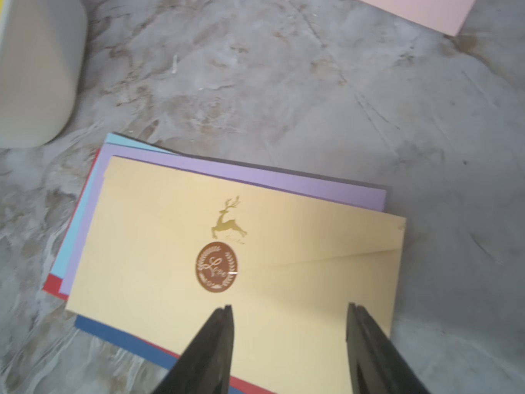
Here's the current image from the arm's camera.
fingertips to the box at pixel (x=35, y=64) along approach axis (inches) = 5.4
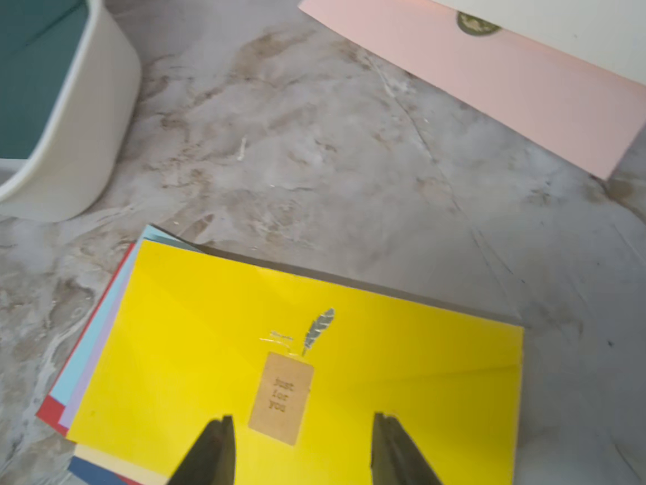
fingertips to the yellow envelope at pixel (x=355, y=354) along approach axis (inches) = 3.3
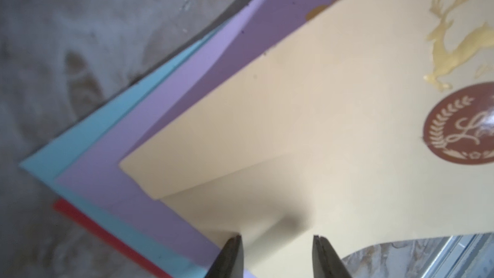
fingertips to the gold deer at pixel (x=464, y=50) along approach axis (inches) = 0.4
